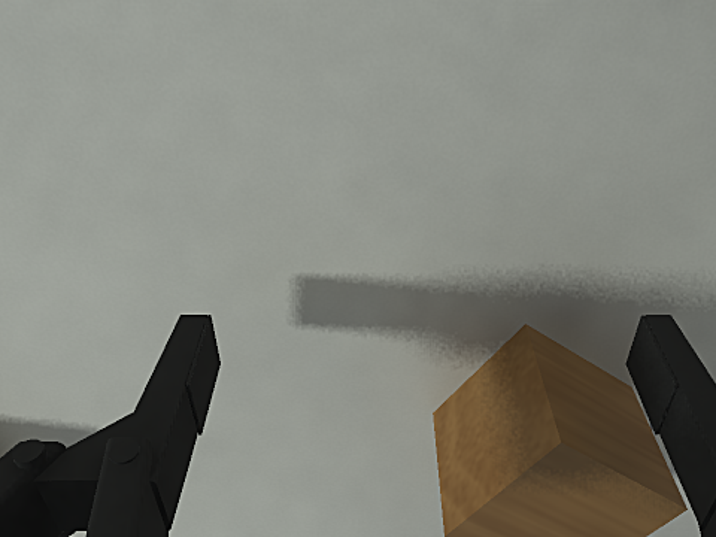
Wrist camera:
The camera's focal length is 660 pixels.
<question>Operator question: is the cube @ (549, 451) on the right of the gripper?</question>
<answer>Yep</answer>
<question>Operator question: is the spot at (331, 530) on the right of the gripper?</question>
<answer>Nope</answer>
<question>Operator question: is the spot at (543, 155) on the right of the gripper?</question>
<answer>Yep</answer>
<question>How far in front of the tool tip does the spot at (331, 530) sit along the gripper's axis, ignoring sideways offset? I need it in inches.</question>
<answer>0.4</answer>
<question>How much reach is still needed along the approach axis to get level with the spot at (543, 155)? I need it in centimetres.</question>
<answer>1.7</answer>
